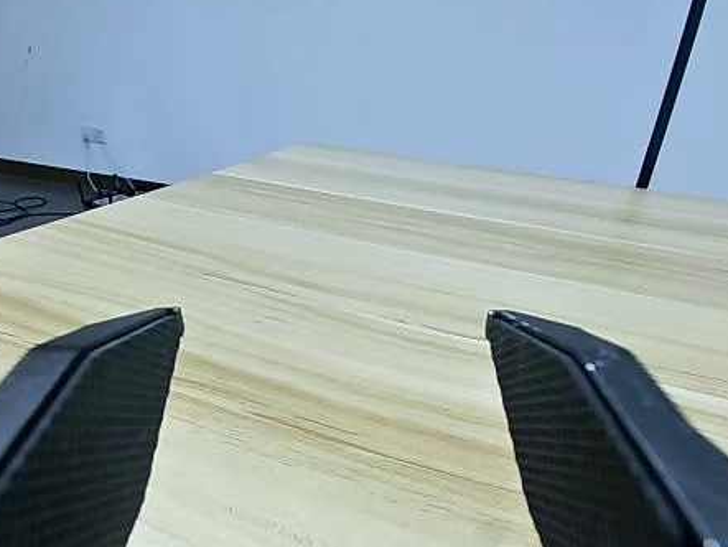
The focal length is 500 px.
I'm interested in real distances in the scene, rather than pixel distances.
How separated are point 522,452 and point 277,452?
0.13 meters

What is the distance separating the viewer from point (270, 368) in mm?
248

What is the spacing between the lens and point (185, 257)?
36.5cm

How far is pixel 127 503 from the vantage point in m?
0.08

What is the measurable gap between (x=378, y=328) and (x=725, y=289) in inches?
11.00

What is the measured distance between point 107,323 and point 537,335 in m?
0.07

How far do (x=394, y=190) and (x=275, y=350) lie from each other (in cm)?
40.6

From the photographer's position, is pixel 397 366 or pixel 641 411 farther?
pixel 397 366

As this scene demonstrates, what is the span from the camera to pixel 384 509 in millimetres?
175

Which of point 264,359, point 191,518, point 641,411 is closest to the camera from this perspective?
point 641,411

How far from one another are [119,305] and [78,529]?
10.19 inches

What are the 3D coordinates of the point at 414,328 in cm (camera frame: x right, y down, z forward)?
(3.0, 3.3, 29.7)

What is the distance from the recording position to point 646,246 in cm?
46.5

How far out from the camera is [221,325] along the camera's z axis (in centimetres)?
28.3

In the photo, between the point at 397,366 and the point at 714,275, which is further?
the point at 714,275

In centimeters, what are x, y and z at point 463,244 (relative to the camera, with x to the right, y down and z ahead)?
(8.6, -2.5, 43.6)

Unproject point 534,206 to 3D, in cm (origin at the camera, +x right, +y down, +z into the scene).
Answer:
(20.4, -7.9, 60.9)

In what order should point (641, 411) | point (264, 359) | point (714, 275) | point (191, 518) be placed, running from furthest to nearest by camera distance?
1. point (714, 275)
2. point (264, 359)
3. point (191, 518)
4. point (641, 411)

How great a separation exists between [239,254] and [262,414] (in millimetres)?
187

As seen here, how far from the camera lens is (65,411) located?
0.197ft

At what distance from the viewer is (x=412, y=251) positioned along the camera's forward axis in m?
0.41

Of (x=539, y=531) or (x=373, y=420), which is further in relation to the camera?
(x=373, y=420)

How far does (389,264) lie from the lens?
384mm
